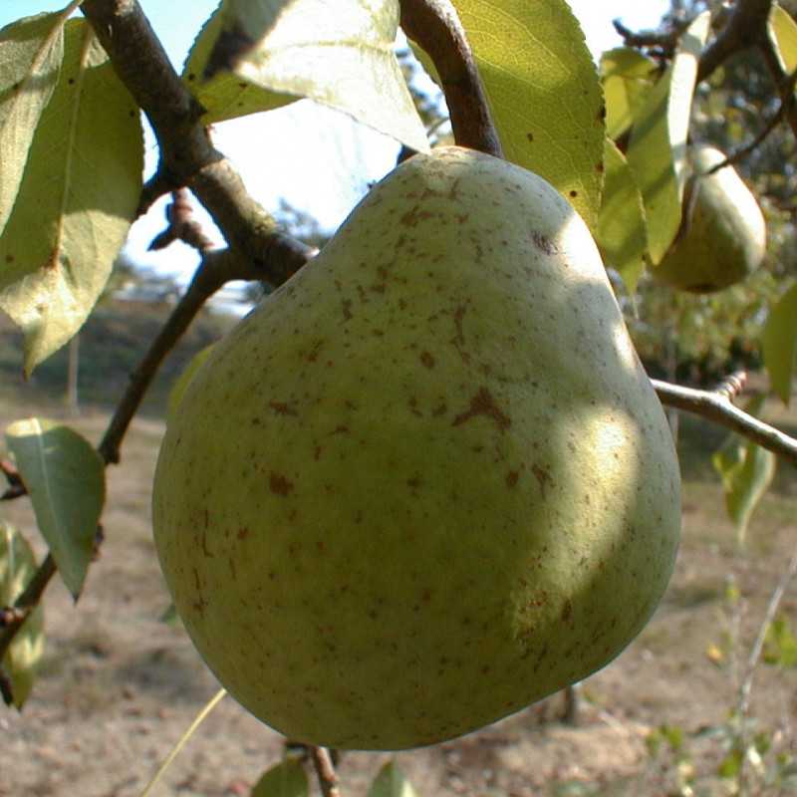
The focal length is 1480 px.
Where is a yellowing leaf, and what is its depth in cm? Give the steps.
Position in the image: (666, 140)
Endpoints: (653, 262), (702, 13)
Size in pixels = sqrt((702 - 653)**2 + (262 - 13)**2) = 254 px
True size ~ 6.3 cm
Distance from the camera = focal length * true size / size in pixels = 1480 * 6.3 / 254 = 36.7 cm
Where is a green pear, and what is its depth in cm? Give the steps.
Position in the image: (422, 470)
Endpoints: (308, 739), (542, 181)
Size in pixels = sqrt((542 - 308)**2 + (739 - 181)**2) = 605 px
True size ~ 9.6 cm
Distance from the camera = focal length * true size / size in pixels = 1480 * 9.6 / 605 = 23.5 cm
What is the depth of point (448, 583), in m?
0.23
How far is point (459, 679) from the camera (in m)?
0.23
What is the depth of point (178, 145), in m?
0.29
